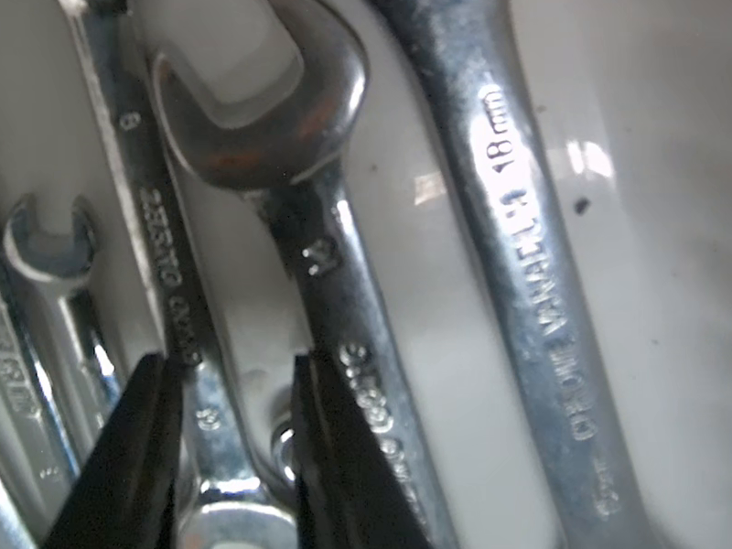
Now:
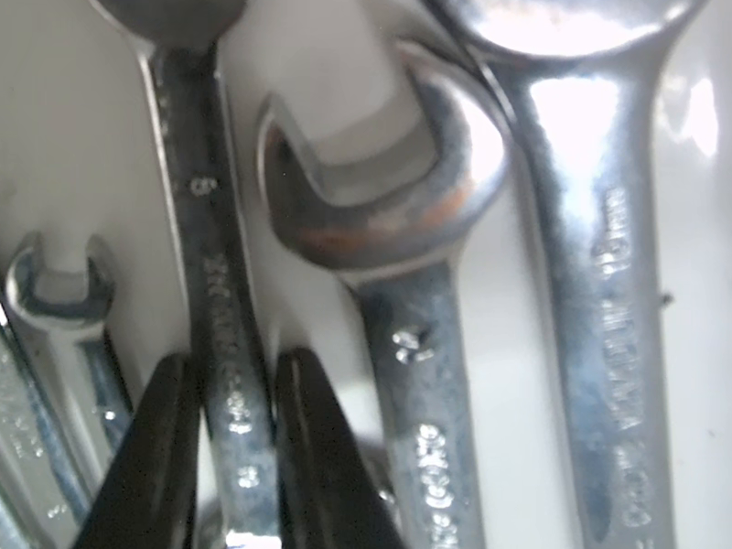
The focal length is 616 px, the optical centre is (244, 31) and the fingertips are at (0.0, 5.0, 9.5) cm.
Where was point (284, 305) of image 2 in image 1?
[218, 244]
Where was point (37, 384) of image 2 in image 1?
[31, 340]
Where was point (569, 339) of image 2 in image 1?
[487, 248]
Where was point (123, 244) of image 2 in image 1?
[101, 205]
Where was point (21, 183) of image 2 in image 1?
[3, 138]
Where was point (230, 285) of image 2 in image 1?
[164, 217]
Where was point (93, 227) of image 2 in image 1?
[77, 190]
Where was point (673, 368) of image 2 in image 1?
[589, 268]
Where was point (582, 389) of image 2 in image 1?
[507, 296]
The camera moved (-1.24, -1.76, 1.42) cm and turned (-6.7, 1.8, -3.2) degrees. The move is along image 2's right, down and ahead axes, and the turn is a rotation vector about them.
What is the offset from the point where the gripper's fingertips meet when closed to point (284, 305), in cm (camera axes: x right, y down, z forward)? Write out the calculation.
Match in image 1: (218, 244)
Lens distortion: small
With the camera's turn undone = (218, 244) rotated by (6.7, -1.8, 3.2) degrees = (190, 164)
Disparity in y = 164 - 305 = -141 px
Pixels from centre = 164 - 31 = 133 px
Depth = (focal length * move down - pixels from centre * move ahead) / disparity = (616 * (-1.76) - 133 * 1.42) / (-141) = (-1084.16 - 188.86) / (-141) = -1273.02 / (-141) = 9.0 cm
Right of the camera: about 0.6 cm
Down from the camera: about 3.8 cm
From the fingertips = (right, down, depth) - fingertips = (0.6, 3.8, 9.0) - (0.0, 5.0, 9.5) = (0.6, -1.2, -0.5) cm
Would closing now pinch that exact spot? maybe
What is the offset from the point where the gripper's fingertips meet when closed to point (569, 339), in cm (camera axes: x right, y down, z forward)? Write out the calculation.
Match in image 1: (487, 248)
Lens distortion: small
With the camera's turn undone = (487, 248) rotated by (6.7, -1.8, 3.2) degrees = (447, 180)
Disparity in y = 180 - 339 = -159 px
Pixels from centre = 180 - 31 = 149 px
Depth = (focal length * move down - pixels from centre * move ahead) / disparity = (616 * (-1.76) - 149 * 1.42) / (-159) = (-1084.16 - 211.58) / (-159) = -1295.74 / (-159) = 8.1 cm
Right of the camera: about 4.3 cm
Down from the camera: about 3.8 cm
From the fingertips = (right, down, depth) - fingertips = (4.3, 3.8, 8.1) - (0.0, 5.0, 9.5) = (4.3, -1.2, -1.4) cm
Would closing now pinch that exact spot? maybe
